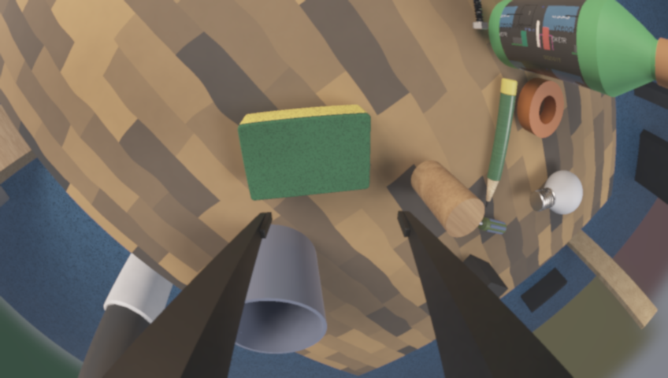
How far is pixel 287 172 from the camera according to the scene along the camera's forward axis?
7.44 inches

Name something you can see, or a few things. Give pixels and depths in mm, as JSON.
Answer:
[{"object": "cylinder", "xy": [447, 198], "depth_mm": 191}, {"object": "marker", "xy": [501, 135], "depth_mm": 224}, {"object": "screwdriver", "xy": [492, 225], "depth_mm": 278}, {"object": "bolt", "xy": [479, 16], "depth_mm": 170}, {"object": "sponge", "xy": [306, 151], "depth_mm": 183}, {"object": "mug", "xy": [287, 283], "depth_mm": 191}]

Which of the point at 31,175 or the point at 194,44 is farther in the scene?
the point at 31,175

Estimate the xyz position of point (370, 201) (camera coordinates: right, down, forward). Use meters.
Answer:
(0.035, 0.012, 0.254)

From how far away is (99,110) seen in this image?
0.167 metres

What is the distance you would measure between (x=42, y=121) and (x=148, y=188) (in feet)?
0.512

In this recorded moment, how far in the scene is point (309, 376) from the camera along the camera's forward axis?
2.172m

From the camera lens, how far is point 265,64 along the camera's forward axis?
18.1cm

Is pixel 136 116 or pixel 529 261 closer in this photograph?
pixel 136 116

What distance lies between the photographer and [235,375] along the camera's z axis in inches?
80.32

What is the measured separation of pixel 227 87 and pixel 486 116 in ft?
0.767

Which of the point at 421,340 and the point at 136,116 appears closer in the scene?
the point at 136,116

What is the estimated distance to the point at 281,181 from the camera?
192mm

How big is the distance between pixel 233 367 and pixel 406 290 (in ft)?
7.908

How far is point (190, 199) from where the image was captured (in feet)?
0.736

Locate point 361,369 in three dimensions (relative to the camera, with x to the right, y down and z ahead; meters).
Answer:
(0.056, 0.363, 0.454)

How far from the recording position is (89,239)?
1.114 m

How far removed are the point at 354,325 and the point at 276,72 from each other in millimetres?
343
